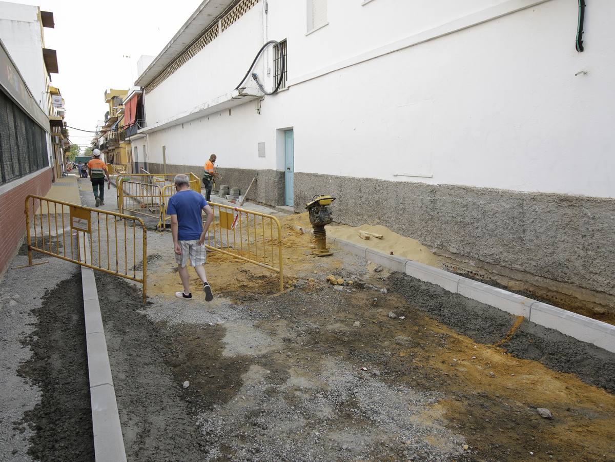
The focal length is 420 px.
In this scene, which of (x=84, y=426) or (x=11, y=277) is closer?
(x=84, y=426)

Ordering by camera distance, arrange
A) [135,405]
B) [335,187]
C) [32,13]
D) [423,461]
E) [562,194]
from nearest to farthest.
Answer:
[423,461], [135,405], [562,194], [335,187], [32,13]

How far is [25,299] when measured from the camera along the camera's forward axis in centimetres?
559

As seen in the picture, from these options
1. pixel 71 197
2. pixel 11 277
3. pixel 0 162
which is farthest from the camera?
pixel 71 197

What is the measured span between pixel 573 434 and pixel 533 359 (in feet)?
4.31

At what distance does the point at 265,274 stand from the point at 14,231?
4.69m

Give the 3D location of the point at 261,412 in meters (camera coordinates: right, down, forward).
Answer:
(-0.38, 1.50, 3.45)

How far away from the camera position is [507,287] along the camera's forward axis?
6.09m

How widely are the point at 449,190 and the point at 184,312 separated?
4643 mm

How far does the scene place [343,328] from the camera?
514 cm

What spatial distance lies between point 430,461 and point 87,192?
2259 centimetres

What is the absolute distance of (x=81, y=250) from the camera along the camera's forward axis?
841cm

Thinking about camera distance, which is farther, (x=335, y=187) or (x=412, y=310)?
(x=335, y=187)

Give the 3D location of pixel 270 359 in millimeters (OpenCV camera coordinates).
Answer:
(-380, 1332, 4345)

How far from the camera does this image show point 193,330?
501 centimetres

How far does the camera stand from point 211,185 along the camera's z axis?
16.0m

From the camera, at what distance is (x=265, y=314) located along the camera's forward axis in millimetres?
5559

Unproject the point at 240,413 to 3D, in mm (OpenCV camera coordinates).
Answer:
(-554, 1502, 3441)

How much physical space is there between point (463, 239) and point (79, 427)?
5761 millimetres

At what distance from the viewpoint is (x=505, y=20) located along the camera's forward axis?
598 cm

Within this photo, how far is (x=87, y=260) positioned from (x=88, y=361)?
420 cm

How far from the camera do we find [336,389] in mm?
3802
